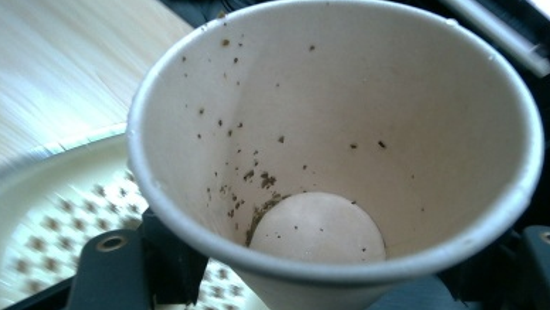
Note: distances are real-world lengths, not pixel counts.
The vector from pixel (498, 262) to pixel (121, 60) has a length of 421 millimetres.
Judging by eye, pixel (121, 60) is 384 millimetres from the camera.
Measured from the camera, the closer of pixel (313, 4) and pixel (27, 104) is pixel (313, 4).
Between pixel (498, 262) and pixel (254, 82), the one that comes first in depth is pixel (498, 262).
